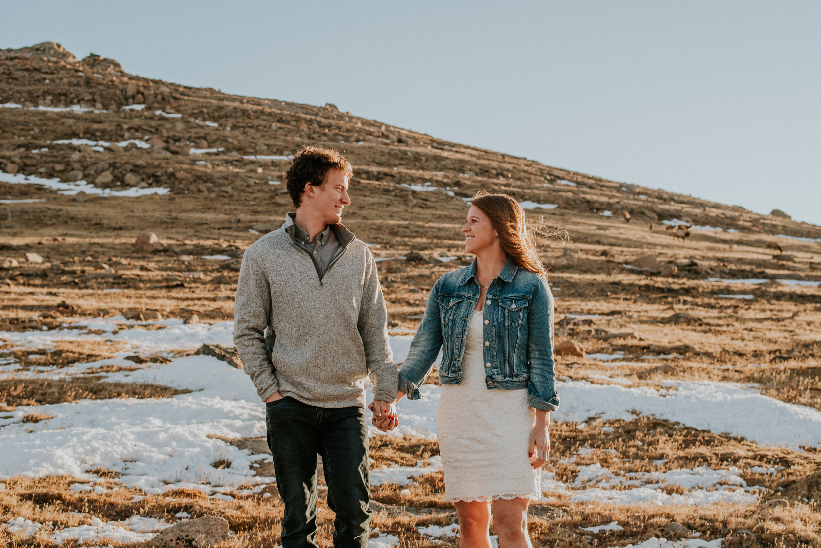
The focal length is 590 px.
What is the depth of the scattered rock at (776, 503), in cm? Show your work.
Opposite edges: (762, 505), (789, 503)
Actual size: about 29.5 cm
Size in pixels = sqrt((789 - 762)^2 + (505 - 503)^2) = 27 px
Depth = focal length * actual size / size in pixels = 590 * 29.5 / 27 = 644.6 cm
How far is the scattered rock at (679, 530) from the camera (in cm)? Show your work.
Opposite edges: (667, 522), (689, 537)
Actual size: about 24.2 cm
Size in pixels = sqrt((689 - 667)^2 + (537 - 522)^2) = 27 px
Depth = focal length * actual size / size in pixels = 590 * 24.2 / 27 = 528.8 cm
